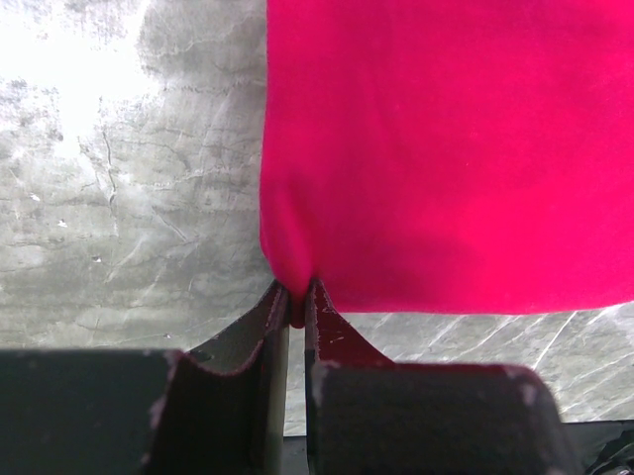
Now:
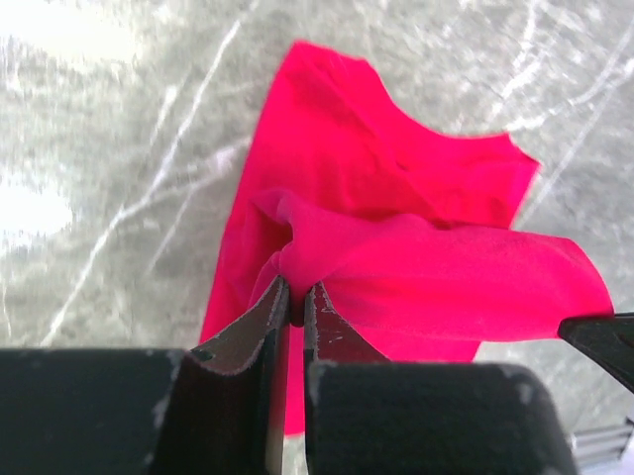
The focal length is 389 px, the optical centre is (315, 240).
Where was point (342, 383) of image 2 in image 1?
on the gripper
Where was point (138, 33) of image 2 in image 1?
out of view
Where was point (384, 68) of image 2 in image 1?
out of view
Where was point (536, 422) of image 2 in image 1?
on the gripper
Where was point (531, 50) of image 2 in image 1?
out of view
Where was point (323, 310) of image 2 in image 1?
on the gripper
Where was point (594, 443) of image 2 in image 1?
out of view
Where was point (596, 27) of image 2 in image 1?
out of view
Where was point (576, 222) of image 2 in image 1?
out of view
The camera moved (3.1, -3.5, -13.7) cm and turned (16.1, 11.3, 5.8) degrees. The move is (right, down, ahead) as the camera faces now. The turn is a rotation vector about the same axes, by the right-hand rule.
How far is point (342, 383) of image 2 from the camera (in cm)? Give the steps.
In image 1: it moves with the camera, so can't triangulate
Depth ≈ 3.2 cm
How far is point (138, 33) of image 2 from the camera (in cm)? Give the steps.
In image 1: out of view, so can't triangulate
Depth ≈ 19.1 cm
